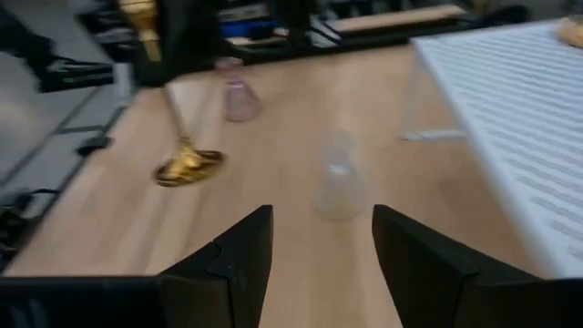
Question: Where does the gold candlestick at (x=195, y=164) sit, left or right, with respect to the gripper? Answer in a sentence.
Answer: The side of the gripper that the gold candlestick at (x=195, y=164) is on is the left.

Question: Using the camera on my hand, how far up or down is the white perforated stand at (x=506, y=72) from where I point? Answer in a sentence.
Answer: To line the gripper up with the white perforated stand at (x=506, y=72) in its own frame, it must move 4.3 cm up.

Question: Right or left: which way to slide the gripper toward the white perforated stand at (x=506, y=72)? Answer in a sentence.
Answer: With the gripper as reference, the white perforated stand at (x=506, y=72) sits to the right.

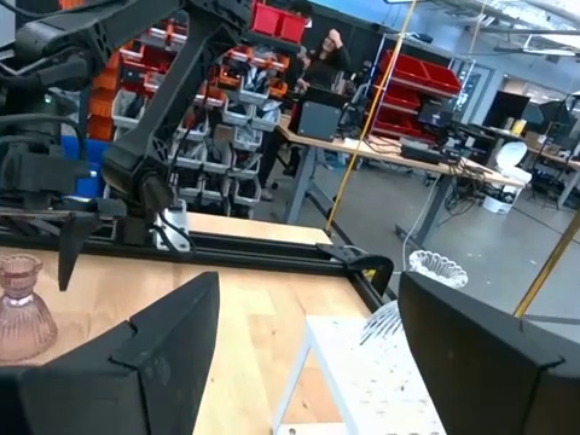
Question: Where does the white stand at (x=381, y=398) sit, left or right, with respect to the gripper? Answer in a sentence.
Answer: The side of the gripper that the white stand at (x=381, y=398) is on is the right.

Question: Using the camera on my hand, how far up or down is the white stand at (x=381, y=398) from where I point? Answer in a sentence.
Answer: To line the gripper up with the white stand at (x=381, y=398) in its own frame, it must move 14.8 cm down.

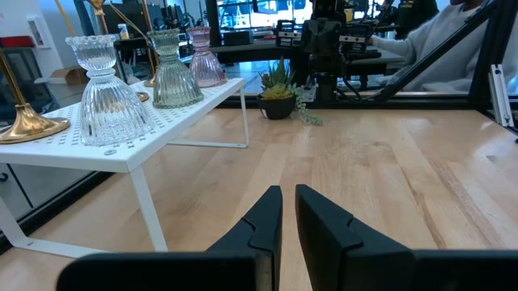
Question: Where does the gold candlestick at (x=33, y=126) sit, left or right, with respect to the gripper? Answer in a sentence.
Answer: The side of the gripper that the gold candlestick at (x=33, y=126) is on is the left.

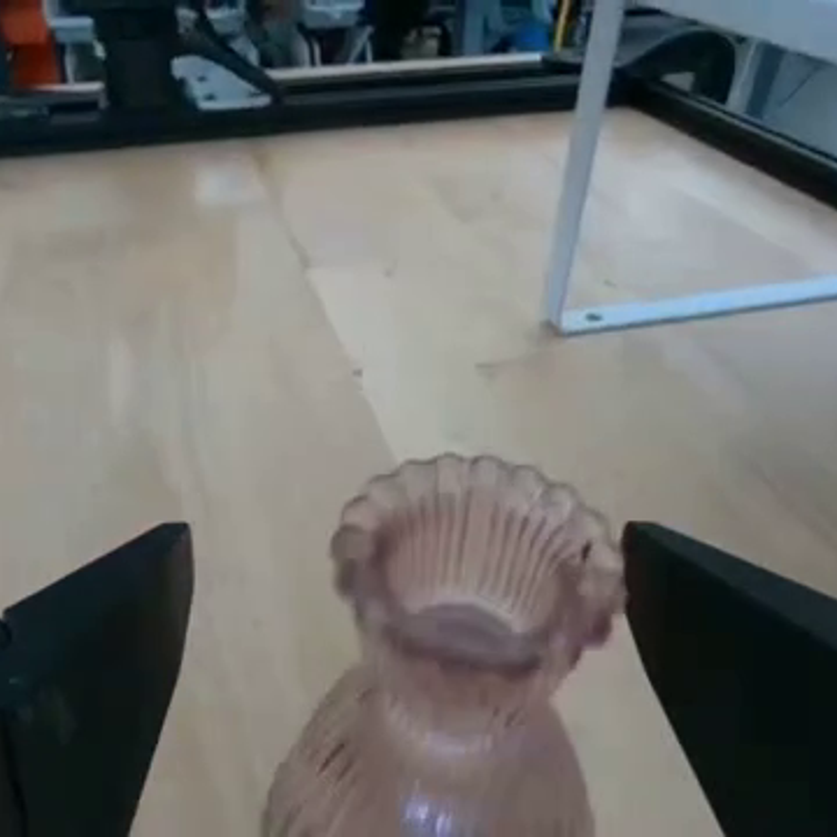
Question: Where does the white stand at (x=607, y=317) sit, left or right, with respect to the gripper? Answer in a sentence.
Answer: The side of the gripper that the white stand at (x=607, y=317) is on is the right.

